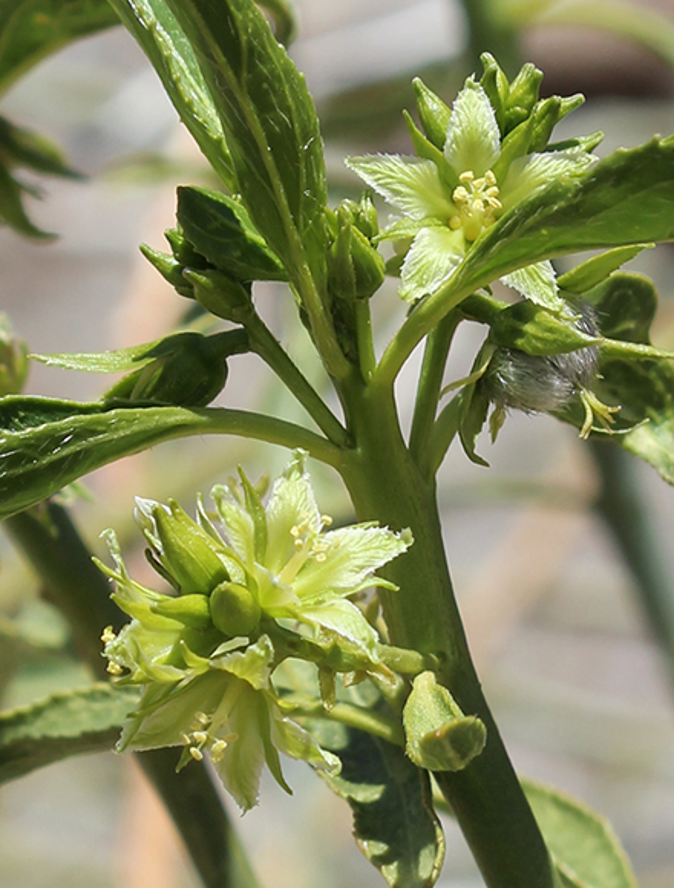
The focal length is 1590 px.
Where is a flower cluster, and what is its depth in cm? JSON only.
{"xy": [244, 623], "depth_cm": 5.2}
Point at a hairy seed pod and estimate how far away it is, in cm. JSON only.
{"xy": [543, 374], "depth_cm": 5.4}
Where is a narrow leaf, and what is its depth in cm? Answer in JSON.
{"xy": [386, 806], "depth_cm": 6.1}
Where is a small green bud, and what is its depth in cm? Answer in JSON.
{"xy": [179, 374], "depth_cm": 5.5}
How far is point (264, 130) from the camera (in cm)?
5.3
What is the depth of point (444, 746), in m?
0.05
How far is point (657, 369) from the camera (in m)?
0.06
